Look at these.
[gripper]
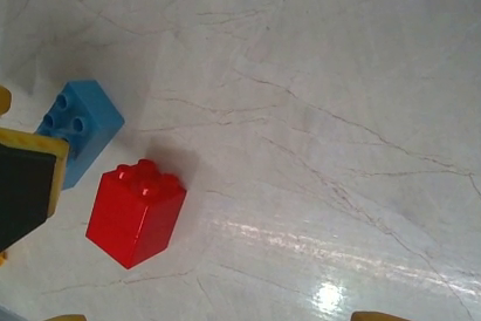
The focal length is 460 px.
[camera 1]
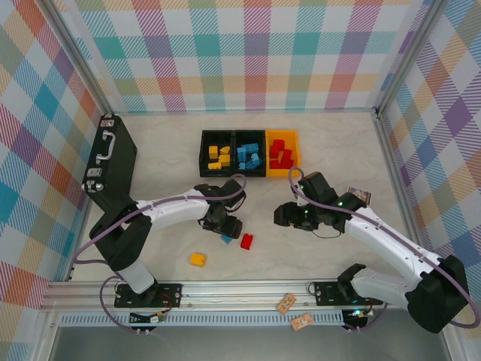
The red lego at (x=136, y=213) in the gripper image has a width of 4.3 centimetres.
